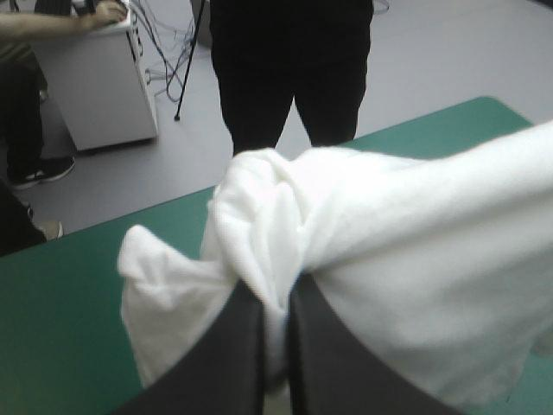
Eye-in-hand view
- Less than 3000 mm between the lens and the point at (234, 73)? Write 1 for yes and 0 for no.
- 1
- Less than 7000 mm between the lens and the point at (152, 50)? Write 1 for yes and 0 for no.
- 1
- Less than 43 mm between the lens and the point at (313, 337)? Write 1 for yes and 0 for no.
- 0
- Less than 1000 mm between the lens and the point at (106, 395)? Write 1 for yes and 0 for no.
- 1
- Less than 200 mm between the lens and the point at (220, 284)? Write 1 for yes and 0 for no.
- 1
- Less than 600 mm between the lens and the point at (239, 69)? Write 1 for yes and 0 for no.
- 0
